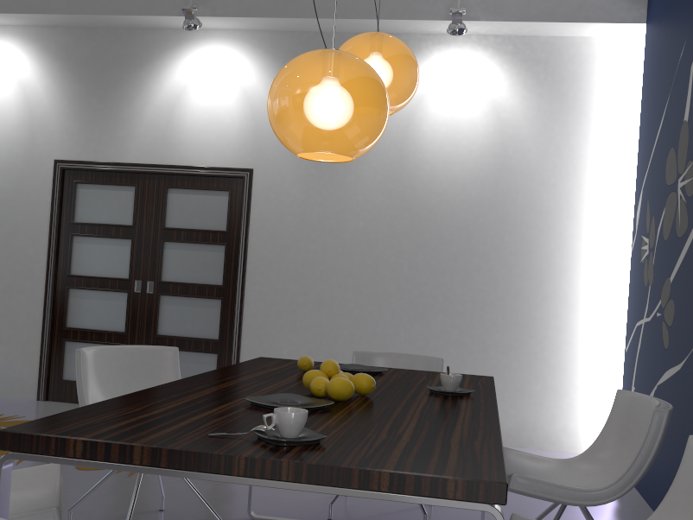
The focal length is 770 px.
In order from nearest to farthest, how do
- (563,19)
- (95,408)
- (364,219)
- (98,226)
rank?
(95,408)
(563,19)
(364,219)
(98,226)

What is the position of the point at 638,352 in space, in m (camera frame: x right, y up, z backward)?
(1.92, -0.61, -4.97)

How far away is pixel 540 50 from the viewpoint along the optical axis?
5959 mm

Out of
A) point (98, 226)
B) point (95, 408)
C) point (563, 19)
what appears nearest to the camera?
point (95, 408)

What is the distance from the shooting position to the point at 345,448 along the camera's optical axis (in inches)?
69.1

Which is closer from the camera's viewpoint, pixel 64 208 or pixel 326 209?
pixel 326 209

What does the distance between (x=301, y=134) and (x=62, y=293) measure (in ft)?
16.6

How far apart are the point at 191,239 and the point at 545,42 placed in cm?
325

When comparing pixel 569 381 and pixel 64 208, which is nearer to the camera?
pixel 569 381

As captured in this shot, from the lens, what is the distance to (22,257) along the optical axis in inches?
262

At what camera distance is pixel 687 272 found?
392 centimetres

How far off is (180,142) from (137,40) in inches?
37.7

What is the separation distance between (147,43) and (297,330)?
2729 millimetres

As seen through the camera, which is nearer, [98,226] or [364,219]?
[364,219]

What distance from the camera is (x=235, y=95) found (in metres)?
6.38

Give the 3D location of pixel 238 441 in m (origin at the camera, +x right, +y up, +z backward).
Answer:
(-0.25, -0.42, -1.76)

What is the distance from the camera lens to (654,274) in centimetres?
468

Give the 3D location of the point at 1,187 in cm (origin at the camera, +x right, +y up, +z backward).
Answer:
(-298, 62, -671)

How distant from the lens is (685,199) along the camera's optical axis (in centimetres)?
406

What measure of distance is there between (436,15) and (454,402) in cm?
398

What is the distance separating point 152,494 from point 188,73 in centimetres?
372

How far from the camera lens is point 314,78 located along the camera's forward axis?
209 centimetres

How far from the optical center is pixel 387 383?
3.03 meters
